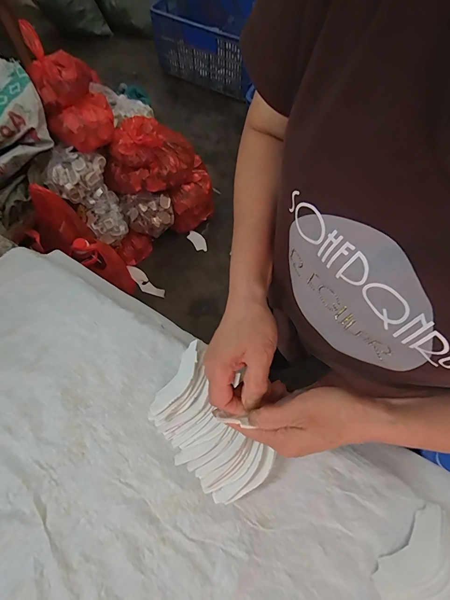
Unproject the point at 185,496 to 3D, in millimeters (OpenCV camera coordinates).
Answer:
(-52, 257, 438)

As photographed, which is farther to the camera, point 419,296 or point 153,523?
point 153,523

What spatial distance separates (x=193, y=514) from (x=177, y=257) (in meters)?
1.124

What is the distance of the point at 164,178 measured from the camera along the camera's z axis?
1.293 m

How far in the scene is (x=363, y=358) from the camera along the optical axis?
27.7 centimetres

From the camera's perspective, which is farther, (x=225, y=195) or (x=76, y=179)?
(x=225, y=195)

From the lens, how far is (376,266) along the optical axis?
8.31 inches

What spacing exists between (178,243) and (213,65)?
1226mm

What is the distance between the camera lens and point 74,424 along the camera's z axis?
47.7cm

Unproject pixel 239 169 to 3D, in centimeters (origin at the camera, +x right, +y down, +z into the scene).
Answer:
(1.5, -13.4, 34.3)

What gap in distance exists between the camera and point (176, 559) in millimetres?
412

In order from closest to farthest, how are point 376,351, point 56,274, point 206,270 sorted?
point 376,351, point 56,274, point 206,270

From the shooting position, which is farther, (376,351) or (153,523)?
(153,523)

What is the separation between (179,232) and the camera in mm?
1462

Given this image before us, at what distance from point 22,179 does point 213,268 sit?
0.756 meters

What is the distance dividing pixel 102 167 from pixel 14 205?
0.326 m

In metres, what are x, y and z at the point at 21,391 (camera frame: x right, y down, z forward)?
(-0.304, 0.136, 0.497)

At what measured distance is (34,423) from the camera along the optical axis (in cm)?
48.0

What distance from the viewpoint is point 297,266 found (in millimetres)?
281

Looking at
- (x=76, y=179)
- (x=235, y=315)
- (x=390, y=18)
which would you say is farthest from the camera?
(x=76, y=179)

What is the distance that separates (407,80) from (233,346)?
212 mm

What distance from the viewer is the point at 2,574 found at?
40.9 cm

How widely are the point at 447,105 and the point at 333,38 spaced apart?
78mm
